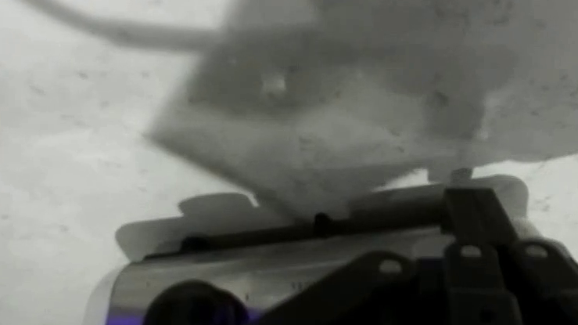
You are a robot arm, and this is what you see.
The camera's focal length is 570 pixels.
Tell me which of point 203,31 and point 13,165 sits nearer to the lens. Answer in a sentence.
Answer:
Comparing point 203,31 with point 13,165, the nearer to the camera is point 203,31.
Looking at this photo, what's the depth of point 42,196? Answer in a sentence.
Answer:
From the lens, point 42,196 is about 202 millimetres away.
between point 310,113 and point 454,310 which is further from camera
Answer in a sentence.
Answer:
Between point 310,113 and point 454,310, the object deeper in the scene is point 310,113.
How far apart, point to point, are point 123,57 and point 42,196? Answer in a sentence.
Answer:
The segment joining point 123,57 and point 42,196 has a length of 75 millimetres.
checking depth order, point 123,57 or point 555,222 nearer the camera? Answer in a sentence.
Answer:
Of point 123,57 and point 555,222, the camera is closer to point 123,57.
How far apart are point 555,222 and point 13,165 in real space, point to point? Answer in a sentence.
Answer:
Point 555,222 and point 13,165 are 196 millimetres apart.
